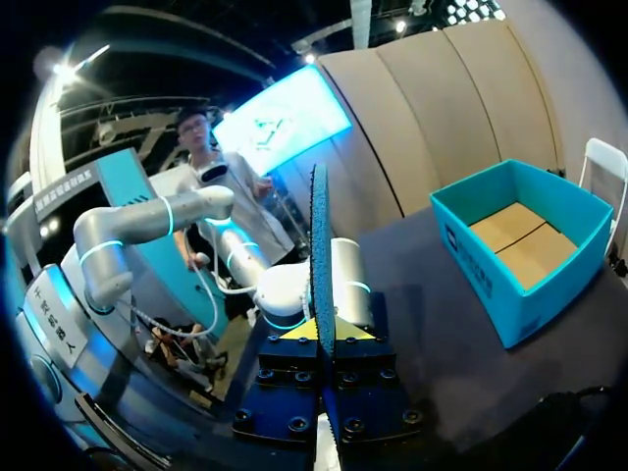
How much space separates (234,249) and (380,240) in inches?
18.27

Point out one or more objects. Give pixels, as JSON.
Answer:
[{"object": "insole", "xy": [320, 246]}]

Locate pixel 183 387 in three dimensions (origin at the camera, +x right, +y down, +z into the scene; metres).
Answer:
(-1.294, 1.308, 1.157)

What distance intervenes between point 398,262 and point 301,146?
4.357 ft

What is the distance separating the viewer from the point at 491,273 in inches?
8.99

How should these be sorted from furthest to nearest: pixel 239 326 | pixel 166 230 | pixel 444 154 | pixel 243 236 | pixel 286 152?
1. pixel 239 326
2. pixel 444 154
3. pixel 286 152
4. pixel 243 236
5. pixel 166 230

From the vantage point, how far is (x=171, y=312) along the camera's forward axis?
1.704 m

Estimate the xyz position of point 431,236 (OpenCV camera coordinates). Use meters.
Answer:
(0.302, -0.013, 0.554)

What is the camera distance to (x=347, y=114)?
1400mm

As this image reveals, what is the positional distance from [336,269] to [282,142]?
1469mm

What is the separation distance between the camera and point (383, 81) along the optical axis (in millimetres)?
1423

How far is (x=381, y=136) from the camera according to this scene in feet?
5.092

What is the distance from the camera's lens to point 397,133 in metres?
1.595

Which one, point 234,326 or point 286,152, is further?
point 234,326

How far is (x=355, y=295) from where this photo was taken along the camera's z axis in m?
0.323

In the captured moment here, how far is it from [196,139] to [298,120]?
851 millimetres

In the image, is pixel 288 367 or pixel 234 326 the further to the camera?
pixel 234 326

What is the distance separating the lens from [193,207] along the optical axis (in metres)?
0.461
